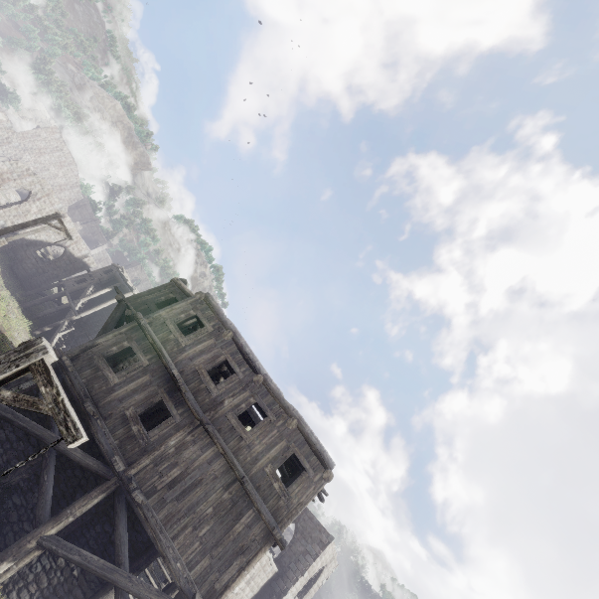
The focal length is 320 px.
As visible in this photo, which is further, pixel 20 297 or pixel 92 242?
pixel 92 242

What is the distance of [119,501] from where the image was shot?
32.1ft

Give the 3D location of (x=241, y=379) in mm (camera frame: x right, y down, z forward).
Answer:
(-2351, 3246, 12705)

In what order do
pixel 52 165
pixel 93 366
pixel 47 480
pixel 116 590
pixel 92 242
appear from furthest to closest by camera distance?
pixel 92 242 > pixel 52 165 > pixel 93 366 > pixel 47 480 > pixel 116 590

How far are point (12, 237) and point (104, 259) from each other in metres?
42.0

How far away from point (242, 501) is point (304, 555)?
1902cm

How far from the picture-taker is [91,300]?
35032 mm

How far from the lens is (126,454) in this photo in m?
10.3

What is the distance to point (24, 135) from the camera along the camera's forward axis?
1886 inches

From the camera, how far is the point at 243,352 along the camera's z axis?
521 inches

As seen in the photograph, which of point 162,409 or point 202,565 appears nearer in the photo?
point 202,565

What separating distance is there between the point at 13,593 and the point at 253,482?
25.5ft

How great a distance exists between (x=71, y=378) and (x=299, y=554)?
23.2 metres

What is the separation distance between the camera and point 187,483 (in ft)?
34.1

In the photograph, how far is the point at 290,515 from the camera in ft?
35.8

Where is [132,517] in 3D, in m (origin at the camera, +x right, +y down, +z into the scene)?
(-6.02, 7.82, 11.29)

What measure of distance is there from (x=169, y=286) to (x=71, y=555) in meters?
10.6

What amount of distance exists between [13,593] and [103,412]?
18.7ft

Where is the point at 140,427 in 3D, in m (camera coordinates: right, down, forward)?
(-5.44, 4.38, 10.71)

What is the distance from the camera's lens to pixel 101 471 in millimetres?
9836

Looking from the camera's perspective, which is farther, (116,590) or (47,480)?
(47,480)

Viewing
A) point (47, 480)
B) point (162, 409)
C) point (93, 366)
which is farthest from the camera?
point (162, 409)

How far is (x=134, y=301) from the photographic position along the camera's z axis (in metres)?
15.1
